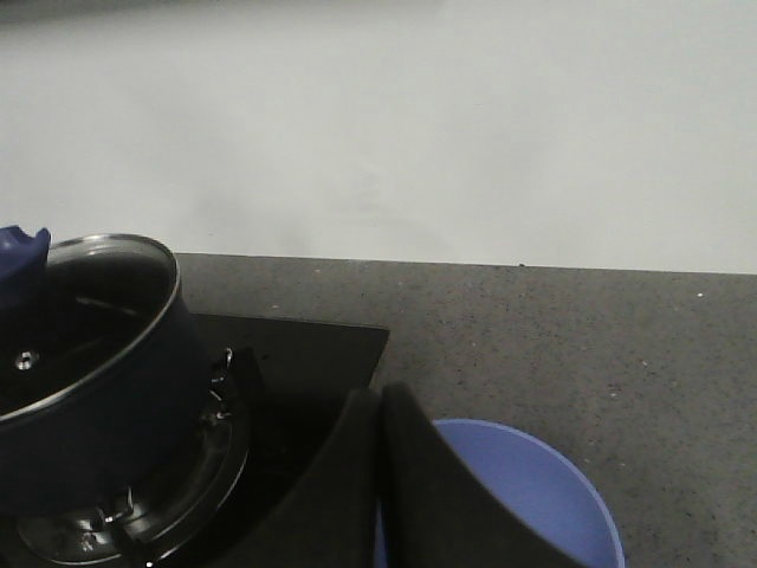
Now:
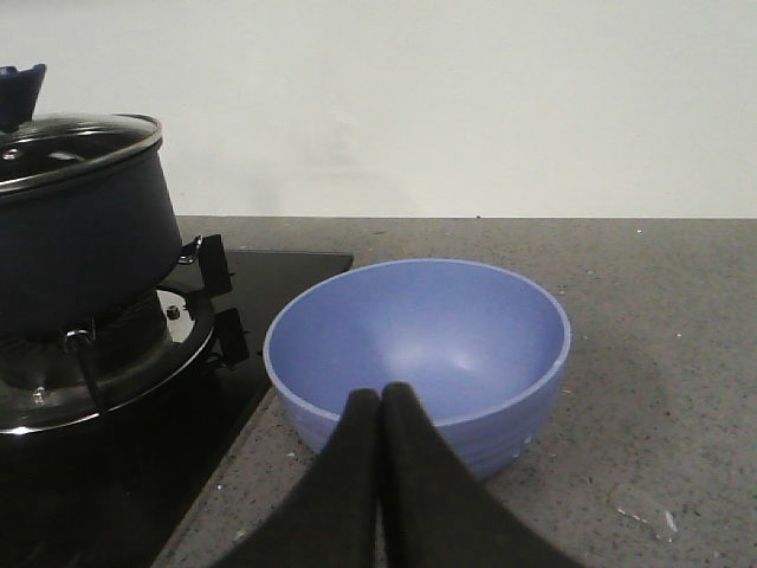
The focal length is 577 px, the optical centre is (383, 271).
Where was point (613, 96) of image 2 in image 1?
[676, 146]
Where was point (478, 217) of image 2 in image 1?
[521, 265]
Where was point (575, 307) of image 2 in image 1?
[627, 418]
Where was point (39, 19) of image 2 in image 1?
[43, 71]
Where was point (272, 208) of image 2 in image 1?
[303, 251]
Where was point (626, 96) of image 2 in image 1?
[691, 146]
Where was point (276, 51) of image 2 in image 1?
[296, 102]
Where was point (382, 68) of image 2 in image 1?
[413, 118]
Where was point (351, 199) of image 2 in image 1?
[385, 244]
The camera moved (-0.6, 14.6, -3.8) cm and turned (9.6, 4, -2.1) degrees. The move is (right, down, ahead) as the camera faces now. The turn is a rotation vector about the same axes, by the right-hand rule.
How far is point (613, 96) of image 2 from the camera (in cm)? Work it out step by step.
Same point in image 1: (676, 146)
Lens distortion: small
Corrected for the turn = (676, 146) rotated by (-9.6, -4, 2.1) degrees = (624, 256)
Disparity in y = 256 - 96 = 160 px
Pixels from centre = 256 - 271 = -15 px
Depth = (focal length * move down - pixels from centre * move ahead) / disparity = (577 * 14.6 - (-15) * (-3.8)) / 160 = (8424.2 - 57) / 160 = 8367.2 / 160 = 52.3 cm
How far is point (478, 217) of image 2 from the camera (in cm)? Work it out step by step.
Same point in image 1: (521, 265)
Lens distortion: small
Corrected for the turn = (521, 265) rotated by (-9.6, -4, 2.1) degrees = (479, 366)
Disparity in y = 366 - 217 = 149 px
Pixels from centre = 366 - 271 = 95 px
Depth = (focal length * move down - pixels from centre * move ahead) / disparity = (577 * 14.6 - 95 * (-3.8)) / 149 = (8424.2 - (-361)) / 149 = 8785.2 / 149 = 59.0 cm
